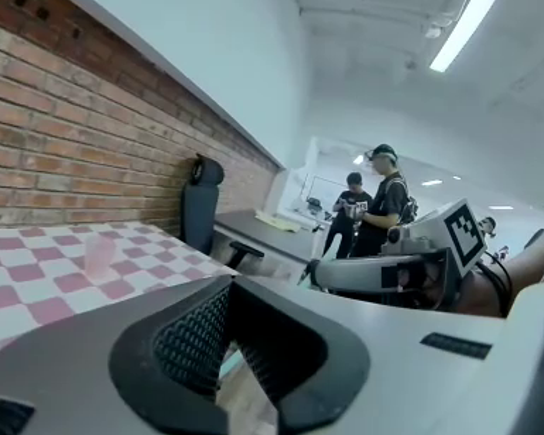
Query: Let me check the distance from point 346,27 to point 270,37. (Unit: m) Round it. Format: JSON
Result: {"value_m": 1.40}
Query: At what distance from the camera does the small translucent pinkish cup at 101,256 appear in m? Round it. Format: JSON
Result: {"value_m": 0.45}
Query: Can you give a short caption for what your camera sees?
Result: Gripper beside a checkered tabletop in a workspace
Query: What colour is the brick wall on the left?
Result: The brick wall is reddish-brown.
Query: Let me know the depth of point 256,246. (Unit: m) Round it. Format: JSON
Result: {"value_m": 1.48}
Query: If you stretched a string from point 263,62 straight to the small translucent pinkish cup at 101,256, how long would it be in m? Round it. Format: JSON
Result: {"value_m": 1.45}
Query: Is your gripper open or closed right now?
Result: My gripper is open, with a gap between its two fingers.
